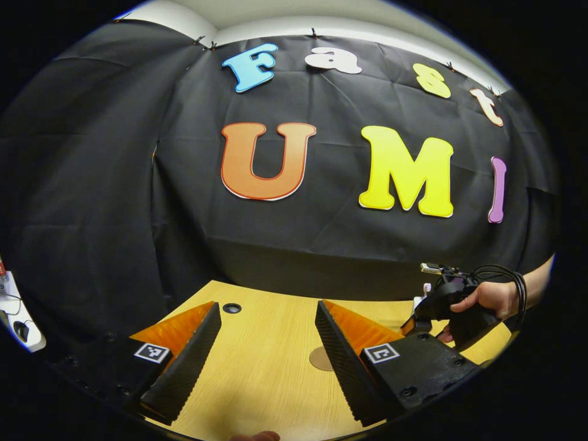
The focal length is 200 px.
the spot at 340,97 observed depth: 57.5 centimeters
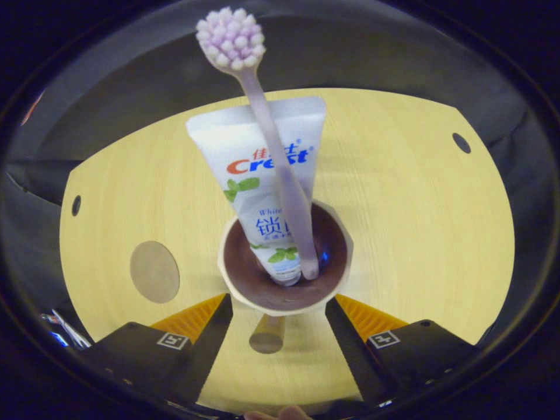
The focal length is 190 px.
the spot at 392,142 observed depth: 22.6 centimeters
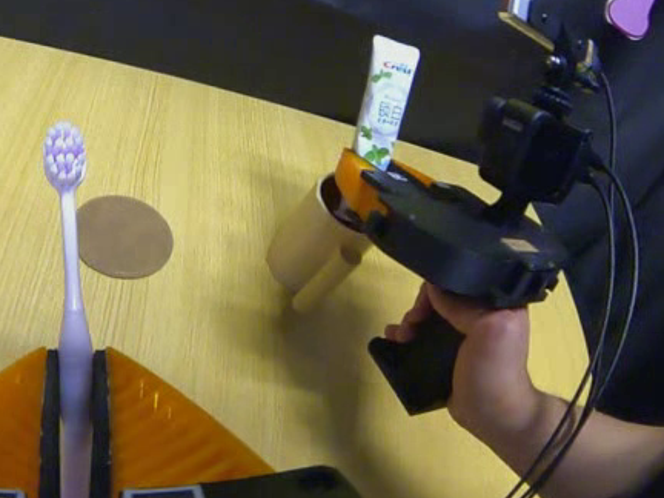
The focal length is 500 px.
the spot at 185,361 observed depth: 35.2 centimeters
